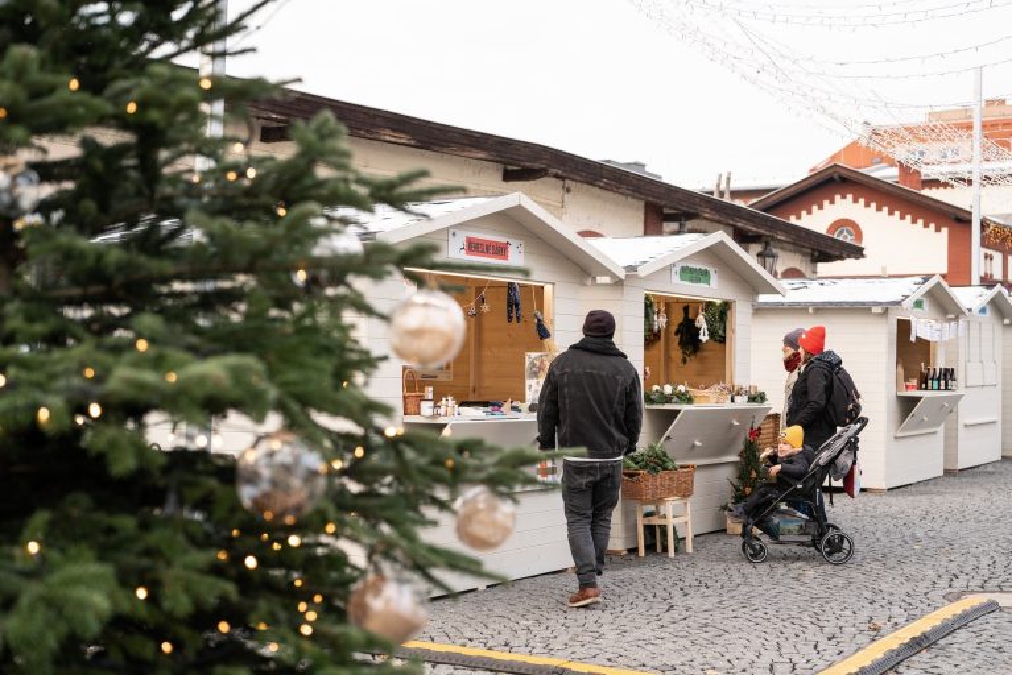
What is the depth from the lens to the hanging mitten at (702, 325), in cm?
1394.5
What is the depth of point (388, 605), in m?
3.357
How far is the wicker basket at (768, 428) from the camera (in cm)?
1377.3
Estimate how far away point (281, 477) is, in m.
3.139
